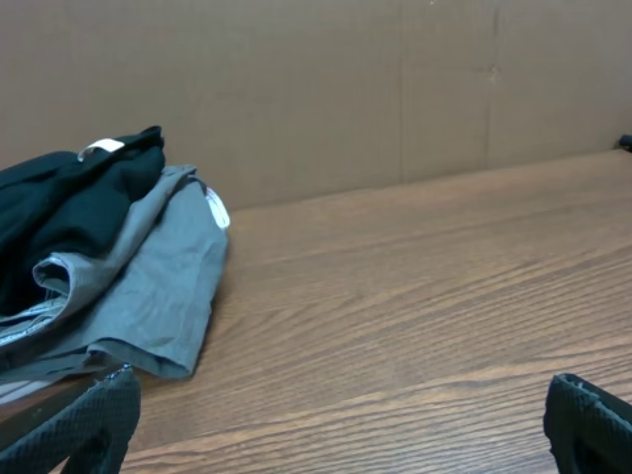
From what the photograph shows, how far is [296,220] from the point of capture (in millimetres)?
571

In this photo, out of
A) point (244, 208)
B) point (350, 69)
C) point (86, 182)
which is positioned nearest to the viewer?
point (86, 182)

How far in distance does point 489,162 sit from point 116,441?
679 millimetres

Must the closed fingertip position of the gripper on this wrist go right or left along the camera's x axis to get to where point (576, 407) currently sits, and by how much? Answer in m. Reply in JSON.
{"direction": "right", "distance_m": 0.046}

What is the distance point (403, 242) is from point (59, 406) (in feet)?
1.438

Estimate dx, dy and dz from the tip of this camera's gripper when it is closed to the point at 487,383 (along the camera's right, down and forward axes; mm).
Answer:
(119, 73, 206)

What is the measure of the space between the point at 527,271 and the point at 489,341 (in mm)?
114

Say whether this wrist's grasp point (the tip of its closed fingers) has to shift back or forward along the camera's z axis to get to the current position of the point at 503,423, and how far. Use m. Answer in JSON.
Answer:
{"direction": "forward", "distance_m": 0.177}

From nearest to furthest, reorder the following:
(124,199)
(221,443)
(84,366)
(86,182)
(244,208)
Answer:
(221,443)
(84,366)
(86,182)
(124,199)
(244,208)

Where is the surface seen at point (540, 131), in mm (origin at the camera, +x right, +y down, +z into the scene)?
(359, -170, 659)

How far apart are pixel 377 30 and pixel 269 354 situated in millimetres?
428

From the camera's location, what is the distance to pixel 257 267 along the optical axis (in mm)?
477

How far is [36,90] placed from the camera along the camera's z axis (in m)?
0.514

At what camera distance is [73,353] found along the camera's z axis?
31.4 cm

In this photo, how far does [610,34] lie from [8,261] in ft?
2.572

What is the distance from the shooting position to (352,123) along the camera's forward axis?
59.7cm

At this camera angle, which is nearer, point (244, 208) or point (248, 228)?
point (248, 228)

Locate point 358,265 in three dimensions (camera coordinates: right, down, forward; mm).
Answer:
(47, 30, 459)

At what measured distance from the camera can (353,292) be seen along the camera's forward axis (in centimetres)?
41.7

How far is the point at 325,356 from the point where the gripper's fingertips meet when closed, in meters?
0.258

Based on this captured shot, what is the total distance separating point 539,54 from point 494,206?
0.250m

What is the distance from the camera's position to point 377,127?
0.607m

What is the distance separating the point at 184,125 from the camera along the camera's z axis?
0.560 m

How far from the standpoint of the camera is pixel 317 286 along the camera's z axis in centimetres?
43.3

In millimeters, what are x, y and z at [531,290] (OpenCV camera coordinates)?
(202, 50, 386)

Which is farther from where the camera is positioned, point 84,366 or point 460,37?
point 460,37

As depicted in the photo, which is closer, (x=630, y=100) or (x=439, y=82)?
(x=439, y=82)
